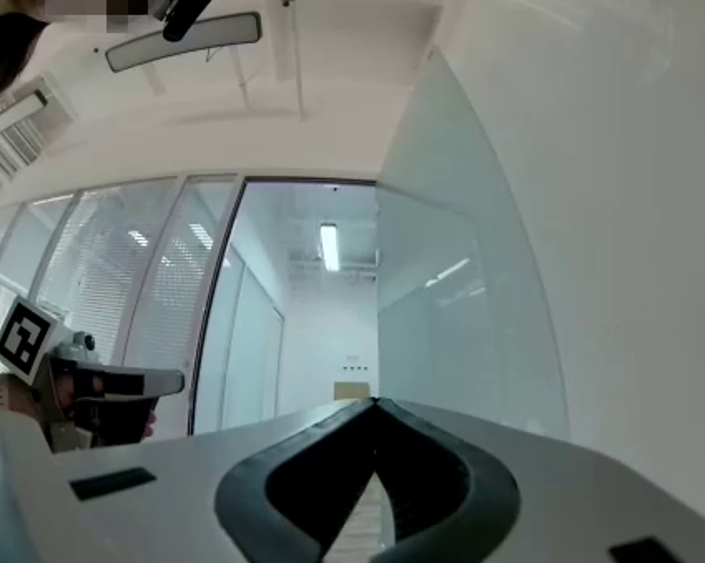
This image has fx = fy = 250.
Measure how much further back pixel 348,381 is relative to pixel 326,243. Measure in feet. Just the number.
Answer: 3.4
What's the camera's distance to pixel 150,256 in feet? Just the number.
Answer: 4.3
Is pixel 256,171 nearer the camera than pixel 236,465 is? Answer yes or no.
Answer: no
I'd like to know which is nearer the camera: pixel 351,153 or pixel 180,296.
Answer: pixel 180,296
